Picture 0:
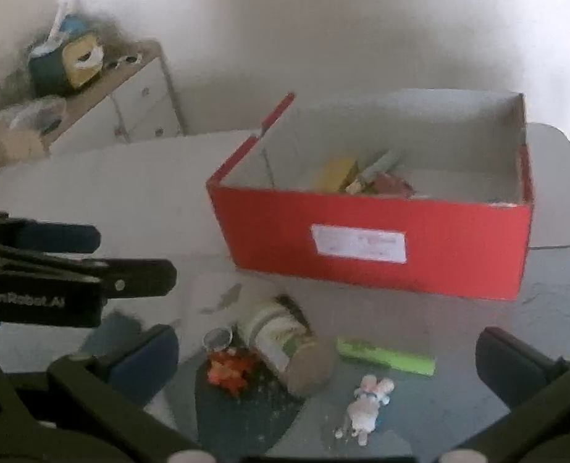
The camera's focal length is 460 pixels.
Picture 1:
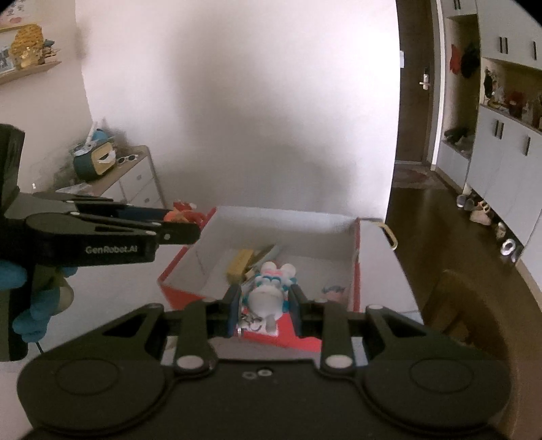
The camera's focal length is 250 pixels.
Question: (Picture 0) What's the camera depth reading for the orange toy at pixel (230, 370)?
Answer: 34.7 cm

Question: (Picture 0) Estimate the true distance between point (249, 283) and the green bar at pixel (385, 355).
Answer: 16.5 cm

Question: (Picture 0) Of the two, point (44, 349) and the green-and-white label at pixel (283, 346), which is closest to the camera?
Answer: The green-and-white label at pixel (283, 346)

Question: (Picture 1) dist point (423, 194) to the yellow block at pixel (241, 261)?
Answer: 221.7 cm

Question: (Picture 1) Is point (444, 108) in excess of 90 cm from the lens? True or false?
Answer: True

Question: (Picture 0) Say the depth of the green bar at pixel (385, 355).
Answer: 32.5 cm

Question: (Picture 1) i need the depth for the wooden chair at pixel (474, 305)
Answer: 31.9 cm

